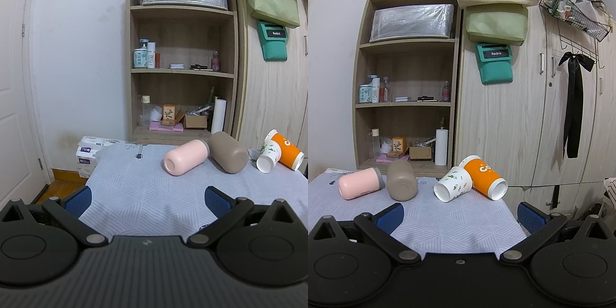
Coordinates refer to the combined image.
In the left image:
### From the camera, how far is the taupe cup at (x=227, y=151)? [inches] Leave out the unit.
15.2

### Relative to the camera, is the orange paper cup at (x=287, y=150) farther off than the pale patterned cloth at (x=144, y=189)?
Yep.

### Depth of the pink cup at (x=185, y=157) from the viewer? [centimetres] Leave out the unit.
38.5

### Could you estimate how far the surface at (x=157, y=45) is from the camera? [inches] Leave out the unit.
34.3

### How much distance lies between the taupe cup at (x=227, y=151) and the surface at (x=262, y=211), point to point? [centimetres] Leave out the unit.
32.7

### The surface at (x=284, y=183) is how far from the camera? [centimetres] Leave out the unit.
35.8

